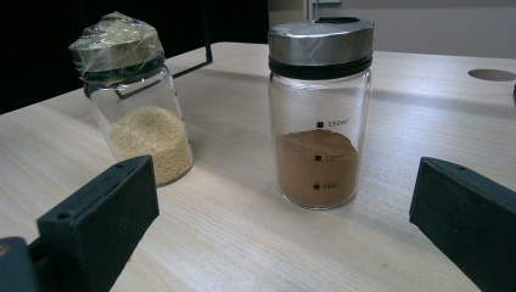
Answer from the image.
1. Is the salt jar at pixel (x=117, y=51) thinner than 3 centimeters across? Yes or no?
No
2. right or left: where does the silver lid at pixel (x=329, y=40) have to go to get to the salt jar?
Left
